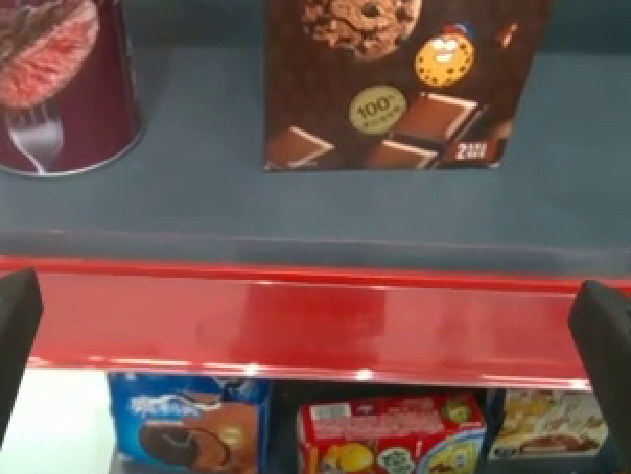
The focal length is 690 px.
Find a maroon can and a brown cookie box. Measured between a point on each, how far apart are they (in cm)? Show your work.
Maroon can: pixel (26, 5), depth ≈ 20.3 cm
Brown cookie box: pixel (322, 61), depth ≈ 22.0 cm
Difference across the image ≈ 9.1 cm
Depth difference = 22.0 − 20.3 = 1.7 cm
Distance = √(difference across the image² + depth difference²) = √(9.1² + 1.7²) = 9.3 cm
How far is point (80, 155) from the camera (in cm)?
24.7
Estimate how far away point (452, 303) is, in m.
0.23
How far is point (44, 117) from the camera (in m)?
0.23
